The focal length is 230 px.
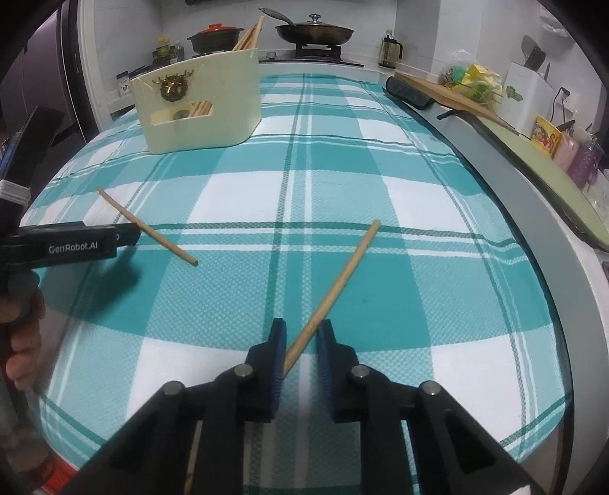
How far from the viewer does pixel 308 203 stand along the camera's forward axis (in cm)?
19.1

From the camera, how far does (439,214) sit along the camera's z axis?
0.189 meters

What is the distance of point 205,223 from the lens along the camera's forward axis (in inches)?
6.95

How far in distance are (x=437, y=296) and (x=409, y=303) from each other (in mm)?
25

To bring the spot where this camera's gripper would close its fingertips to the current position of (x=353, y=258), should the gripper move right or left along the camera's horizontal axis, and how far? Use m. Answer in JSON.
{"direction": "right", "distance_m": 0.035}

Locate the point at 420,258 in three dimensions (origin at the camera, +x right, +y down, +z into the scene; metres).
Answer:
(0.089, -0.003, 0.158)

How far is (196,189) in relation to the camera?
8.10 inches

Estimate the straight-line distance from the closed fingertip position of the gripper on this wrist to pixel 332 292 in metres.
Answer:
0.028

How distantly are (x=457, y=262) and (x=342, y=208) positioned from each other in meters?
0.105

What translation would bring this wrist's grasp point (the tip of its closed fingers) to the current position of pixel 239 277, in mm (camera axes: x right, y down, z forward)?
(-40, -27, 18)

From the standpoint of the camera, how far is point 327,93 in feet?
1.440

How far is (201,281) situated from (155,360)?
0.199ft

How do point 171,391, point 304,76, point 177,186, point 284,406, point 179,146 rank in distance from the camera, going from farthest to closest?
1. point 304,76
2. point 179,146
3. point 177,186
4. point 284,406
5. point 171,391

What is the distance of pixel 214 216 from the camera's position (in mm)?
182

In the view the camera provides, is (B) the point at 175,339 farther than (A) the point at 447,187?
No

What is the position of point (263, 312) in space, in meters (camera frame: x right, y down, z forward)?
(-0.022, 0.029, 0.133)

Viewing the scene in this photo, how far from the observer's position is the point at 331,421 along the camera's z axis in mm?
96

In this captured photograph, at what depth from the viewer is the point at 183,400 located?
62mm

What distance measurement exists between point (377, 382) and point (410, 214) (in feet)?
0.521

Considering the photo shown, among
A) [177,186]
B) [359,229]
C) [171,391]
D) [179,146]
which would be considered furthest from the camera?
[179,146]

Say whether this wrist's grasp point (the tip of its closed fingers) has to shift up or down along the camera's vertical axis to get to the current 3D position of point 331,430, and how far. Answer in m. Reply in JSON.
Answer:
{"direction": "down", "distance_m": 0.046}

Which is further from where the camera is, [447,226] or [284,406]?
[447,226]

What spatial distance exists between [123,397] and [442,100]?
0.534 meters

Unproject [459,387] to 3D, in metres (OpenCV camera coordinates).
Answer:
(0.094, 0.074, 0.100)

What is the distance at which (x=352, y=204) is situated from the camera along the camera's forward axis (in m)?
0.191

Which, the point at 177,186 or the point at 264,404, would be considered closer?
the point at 264,404

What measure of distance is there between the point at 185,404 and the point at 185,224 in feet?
0.495
